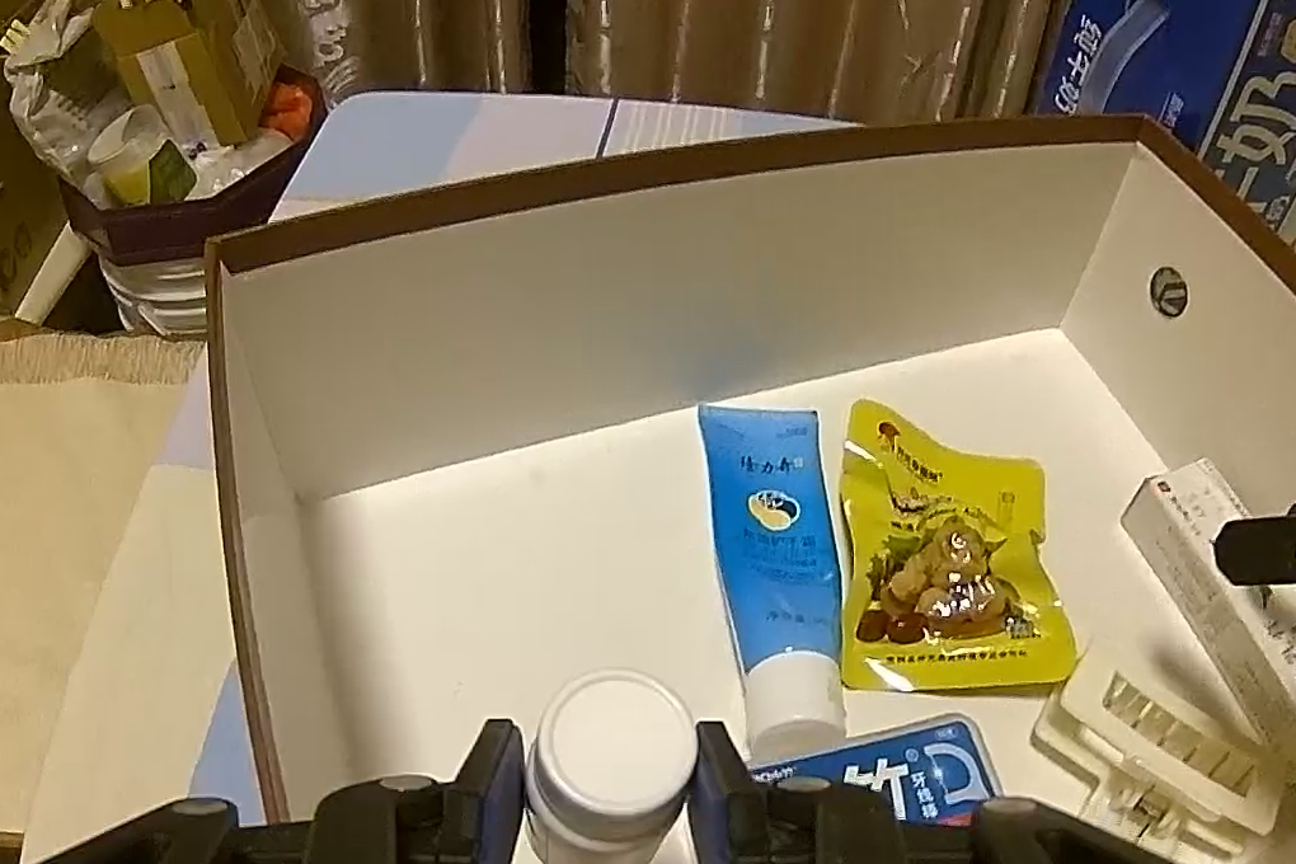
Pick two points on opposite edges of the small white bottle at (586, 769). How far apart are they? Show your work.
Actual size ~ 2.3 cm
Edge pixels: (530, 747), (681, 806)
Apparent size = sqrt((681 - 530)**2 + (806 - 747)**2) = 162 px
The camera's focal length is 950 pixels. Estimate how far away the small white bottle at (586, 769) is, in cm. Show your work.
Depth = focal length * actual size / apparent size = 950 * 2.3 / 162 = 13.5 cm
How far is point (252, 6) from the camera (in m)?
0.844
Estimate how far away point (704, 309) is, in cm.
31.6
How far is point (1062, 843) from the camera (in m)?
0.085
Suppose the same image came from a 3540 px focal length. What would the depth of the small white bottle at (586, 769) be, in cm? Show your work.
Depth = focal length * actual size / apparent size = 3540 * 2.3 / 162 = 50.3 cm
